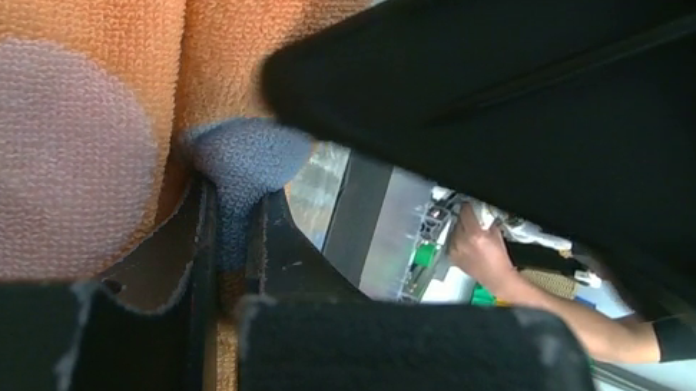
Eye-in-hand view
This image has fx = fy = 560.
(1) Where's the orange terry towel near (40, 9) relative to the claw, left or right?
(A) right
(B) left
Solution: (B)
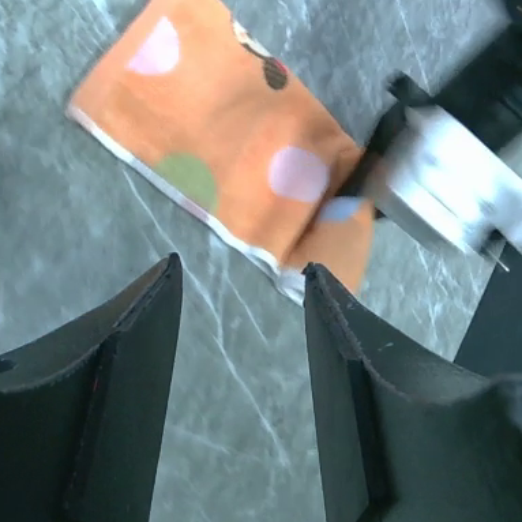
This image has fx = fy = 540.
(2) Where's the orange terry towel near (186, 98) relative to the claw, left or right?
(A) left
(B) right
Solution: (A)
